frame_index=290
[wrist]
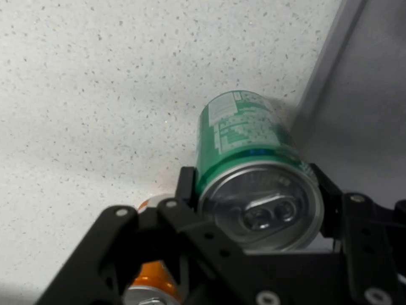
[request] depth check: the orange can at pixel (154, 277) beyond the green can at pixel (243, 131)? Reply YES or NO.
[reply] YES
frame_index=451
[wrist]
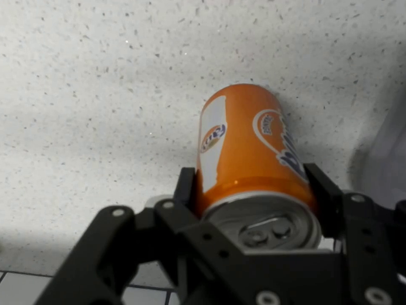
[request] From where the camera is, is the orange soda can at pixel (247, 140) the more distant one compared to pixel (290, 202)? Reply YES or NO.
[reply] YES
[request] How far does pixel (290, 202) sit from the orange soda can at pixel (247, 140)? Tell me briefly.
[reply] Straight line: 3.8 cm.
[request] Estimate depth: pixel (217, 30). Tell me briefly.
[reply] 18.6 cm from the camera.
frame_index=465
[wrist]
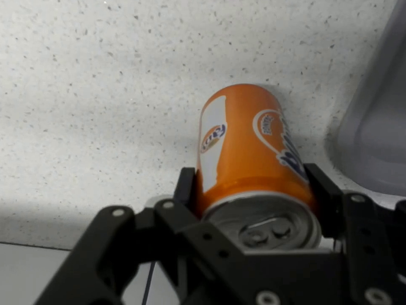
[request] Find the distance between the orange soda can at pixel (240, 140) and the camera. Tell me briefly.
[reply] Roughly 15.4 cm.
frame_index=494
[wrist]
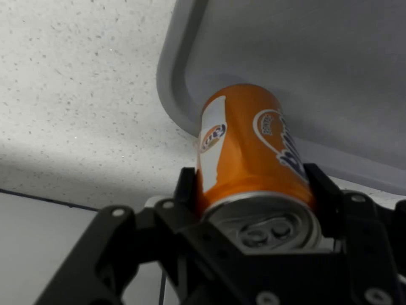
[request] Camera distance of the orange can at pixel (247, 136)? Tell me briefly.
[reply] It's about 15.4 cm away.
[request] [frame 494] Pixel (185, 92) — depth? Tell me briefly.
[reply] I'd estimate 24.9 cm.
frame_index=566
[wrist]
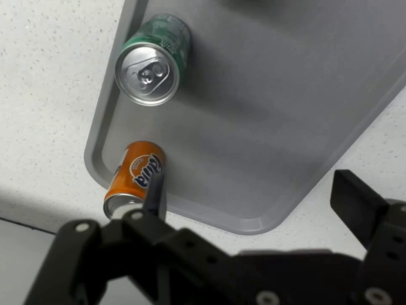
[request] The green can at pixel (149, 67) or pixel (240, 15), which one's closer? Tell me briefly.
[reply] That would be the green can at pixel (149, 67).
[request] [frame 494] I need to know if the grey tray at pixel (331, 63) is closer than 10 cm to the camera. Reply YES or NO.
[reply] NO
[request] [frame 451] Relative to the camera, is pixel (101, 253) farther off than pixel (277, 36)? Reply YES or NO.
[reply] NO
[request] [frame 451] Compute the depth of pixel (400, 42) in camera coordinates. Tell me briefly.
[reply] I'd estimate 18.3 cm.
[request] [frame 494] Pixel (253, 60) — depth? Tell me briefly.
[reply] That's 23.2 cm.
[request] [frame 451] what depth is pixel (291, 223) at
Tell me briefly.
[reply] Around 13.8 cm.
